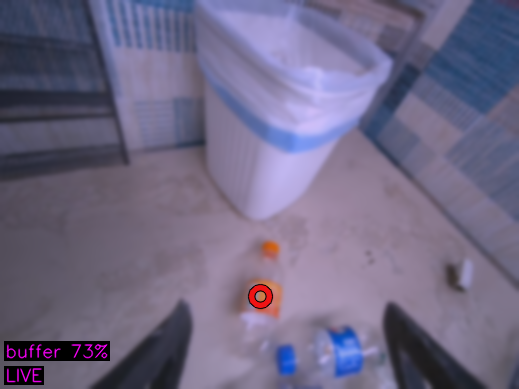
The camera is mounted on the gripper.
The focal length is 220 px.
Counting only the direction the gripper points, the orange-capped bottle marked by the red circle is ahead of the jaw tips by 0.150 meters.
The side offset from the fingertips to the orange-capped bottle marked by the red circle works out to 0.035 meters left.
